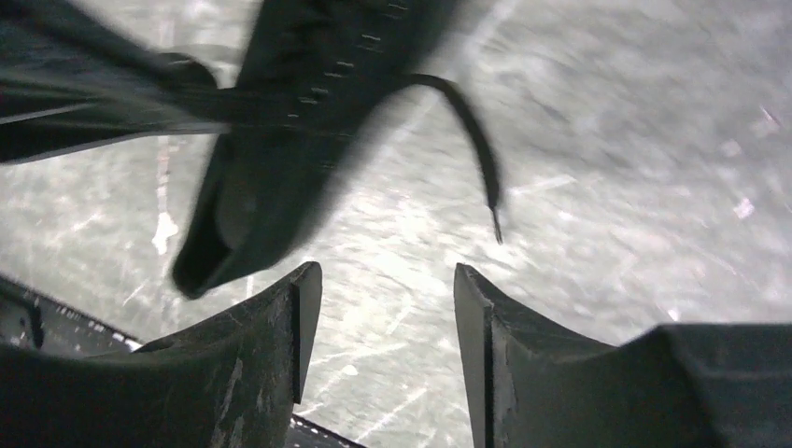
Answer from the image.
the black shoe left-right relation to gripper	Left.
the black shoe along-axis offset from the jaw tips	0.087 meters.
